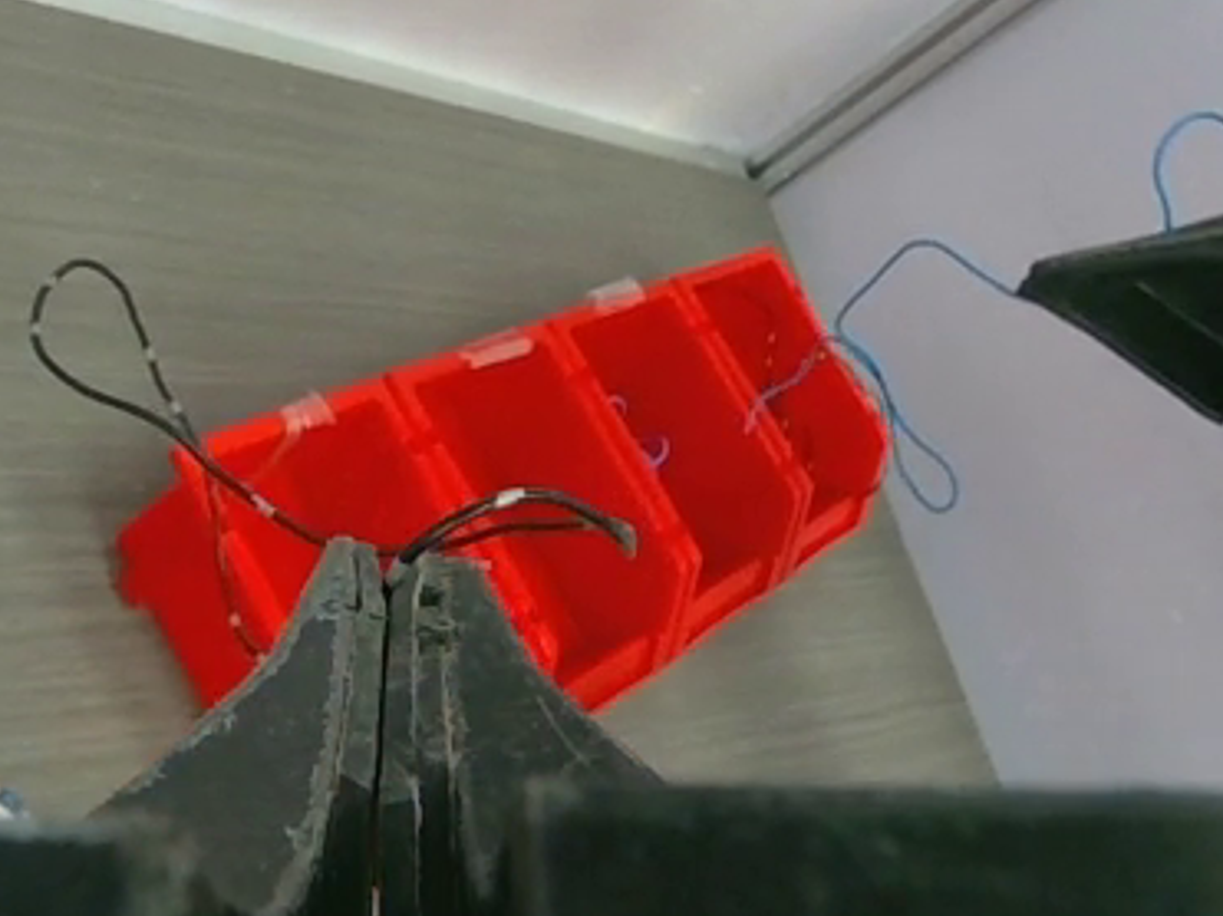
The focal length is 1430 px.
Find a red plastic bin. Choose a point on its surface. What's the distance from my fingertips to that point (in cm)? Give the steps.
Where the fingertips would meet: pixel (400, 566), depth ~ 14.9 cm
Red plastic bin: pixel (746, 288), depth ~ 87.6 cm
Ahead = object depth - fingertip depth = 87.6 - 14.9 = 72.7 cm
Right of the fingertips ~ 19.7 cm
Down from the fingertips ~ -8.1 cm
Straight-line distance = sqrt(ahead**2 + right**2 + down**2) = sqrt(72.7**2 + 19.7**2 + (-8.1)**2) = 75.8 cm
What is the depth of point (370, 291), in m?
0.763
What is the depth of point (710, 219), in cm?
101.6
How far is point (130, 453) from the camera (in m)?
0.620
